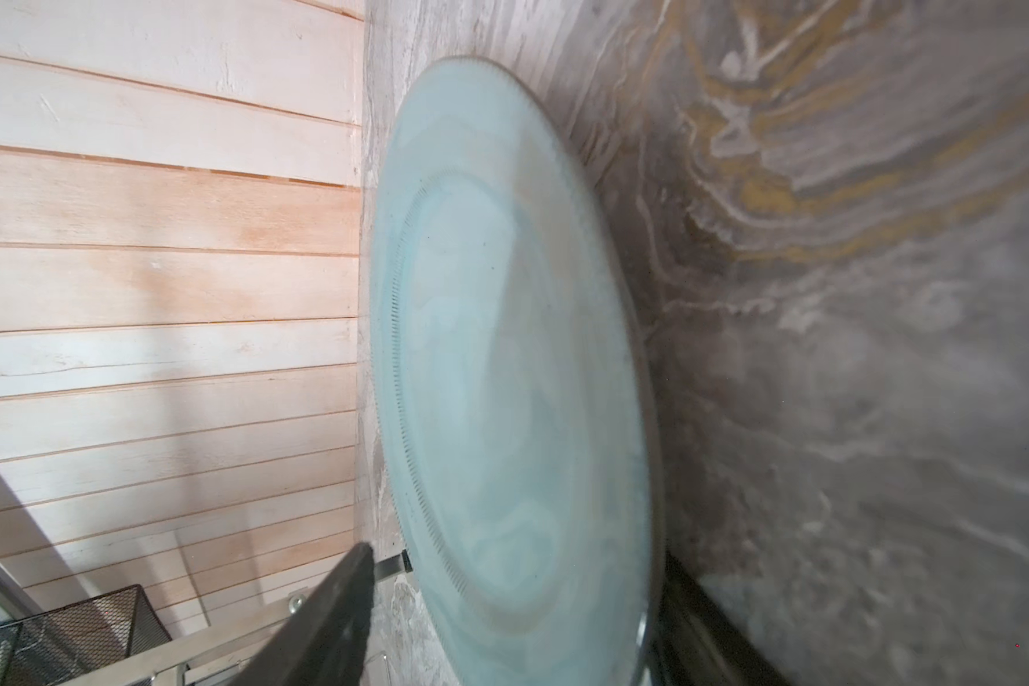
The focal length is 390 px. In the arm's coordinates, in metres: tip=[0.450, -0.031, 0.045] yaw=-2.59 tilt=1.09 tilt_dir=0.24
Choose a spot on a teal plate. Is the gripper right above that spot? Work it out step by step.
Teal plate: pixel (484, 189)
Where the gripper would land: (604, 519)
Error right in the picture ~ -0.042 m
Error up in the picture ~ 0.088 m
Picture right, in the arm's axes = (cos(yaw), sin(yaw)) = (cos(-2.59), sin(-2.59)) = (-0.852, -0.524)
Picture up, in the arm's axes = (-sin(yaw), cos(yaw)) = (0.524, -0.852)
Move = error right * picture right + error up * picture up = -0.042 * (-0.852, -0.524) + 0.088 * (0.524, -0.852) = (0.082, -0.053) m
New position = tip + move = (0.450, -0.031) + (0.082, -0.053) = (0.532, -0.084) m
Length of the move = sqrt(0.082**2 + (-0.053)**2) = 0.098 m
Lined up (within 0.02 m)? 0.098 >= 0.02, so no
